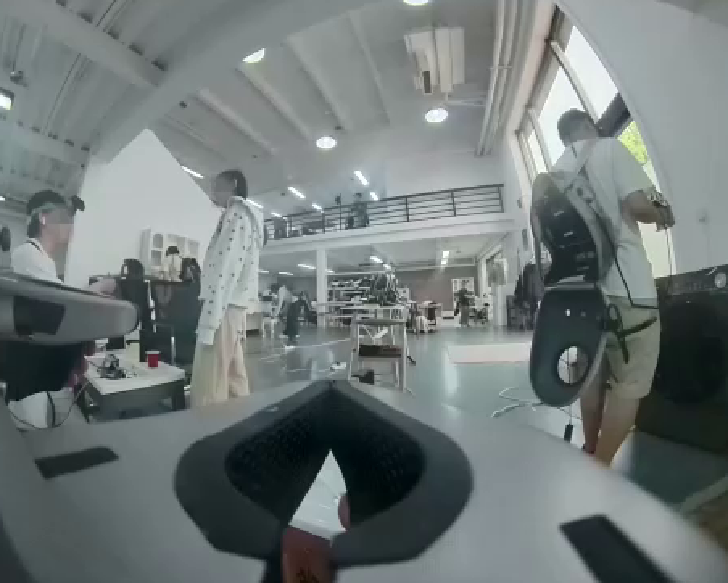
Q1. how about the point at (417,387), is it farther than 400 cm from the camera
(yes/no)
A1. no

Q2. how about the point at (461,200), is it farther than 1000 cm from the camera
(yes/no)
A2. no

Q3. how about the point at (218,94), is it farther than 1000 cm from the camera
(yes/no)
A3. no

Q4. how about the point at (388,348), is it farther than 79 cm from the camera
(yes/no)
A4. yes

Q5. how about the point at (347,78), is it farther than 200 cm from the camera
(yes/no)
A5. yes

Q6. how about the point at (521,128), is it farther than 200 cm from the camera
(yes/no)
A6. yes

